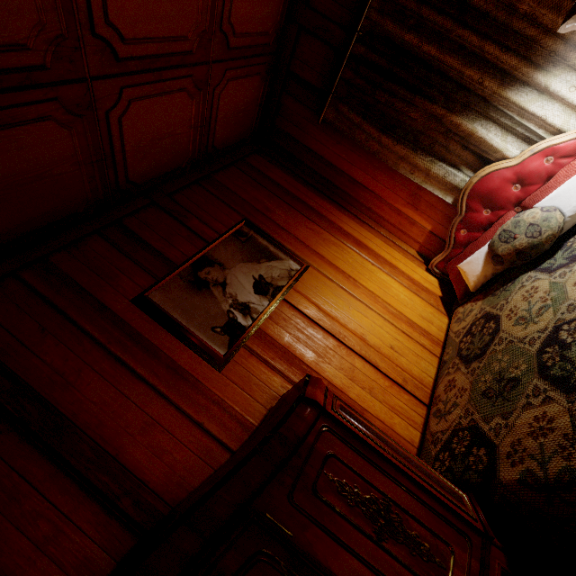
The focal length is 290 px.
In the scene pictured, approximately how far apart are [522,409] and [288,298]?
132 cm

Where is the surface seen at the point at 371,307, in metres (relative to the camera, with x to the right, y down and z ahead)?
(0.63, 0.15, 2.19)

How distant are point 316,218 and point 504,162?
54.2 inches

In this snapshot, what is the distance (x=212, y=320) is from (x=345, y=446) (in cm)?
99

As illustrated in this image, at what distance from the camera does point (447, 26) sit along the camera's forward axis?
1.74m

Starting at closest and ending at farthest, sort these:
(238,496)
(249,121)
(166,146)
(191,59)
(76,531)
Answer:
(238,496) < (76,531) < (191,59) < (166,146) < (249,121)

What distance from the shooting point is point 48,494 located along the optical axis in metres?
1.09

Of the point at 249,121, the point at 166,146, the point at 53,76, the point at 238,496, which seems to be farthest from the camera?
the point at 249,121

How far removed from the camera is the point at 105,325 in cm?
150

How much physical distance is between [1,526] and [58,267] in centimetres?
113

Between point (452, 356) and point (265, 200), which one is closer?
point (452, 356)

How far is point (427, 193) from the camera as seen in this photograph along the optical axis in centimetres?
245

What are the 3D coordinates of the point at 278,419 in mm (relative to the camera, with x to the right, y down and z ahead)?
(-34, 473, 1034)

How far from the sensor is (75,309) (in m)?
1.49

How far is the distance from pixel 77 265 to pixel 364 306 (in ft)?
6.13

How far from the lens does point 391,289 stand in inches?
93.7

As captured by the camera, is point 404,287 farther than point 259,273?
Yes

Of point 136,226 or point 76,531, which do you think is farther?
point 136,226

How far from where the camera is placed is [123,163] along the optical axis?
1.79 m

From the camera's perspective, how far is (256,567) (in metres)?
0.78

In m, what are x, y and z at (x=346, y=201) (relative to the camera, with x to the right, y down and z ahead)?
(0.58, -0.87, 2.88)

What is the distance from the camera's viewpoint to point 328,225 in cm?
258

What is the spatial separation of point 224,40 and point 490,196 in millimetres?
2109
